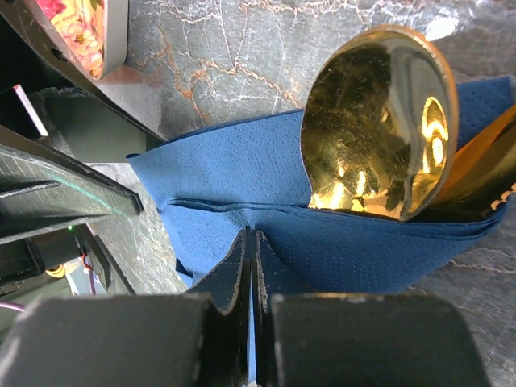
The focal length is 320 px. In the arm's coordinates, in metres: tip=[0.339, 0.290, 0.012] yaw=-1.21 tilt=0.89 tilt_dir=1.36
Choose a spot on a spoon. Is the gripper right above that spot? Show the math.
Spoon: pixel (380, 124)
Spot straight below the gripper: (260, 233)
Gap right in the image ≈ 0.056 m
Gap up in the image ≈ 0.063 m
Image right, in the arm's axes = (cos(yaw), sin(yaw)) = (cos(-1.21), sin(-1.21)) = (0.353, -0.936)
Image up, in the arm's axes = (-sin(yaw), cos(yaw)) = (0.936, 0.353)
Move = gap right × image right + gap up × image up = 0.056 × (0.353, -0.936) + 0.063 × (0.936, 0.353) = (0.079, -0.030) m
New position = tip + move = (0.339, 0.290) + (0.079, -0.030) = (0.418, 0.260) m
Distance to move = √(0.079² + (-0.030)²) = 0.085 m
Lined up (within 0.02 m)? 0.085 ≥ 0.02, so no
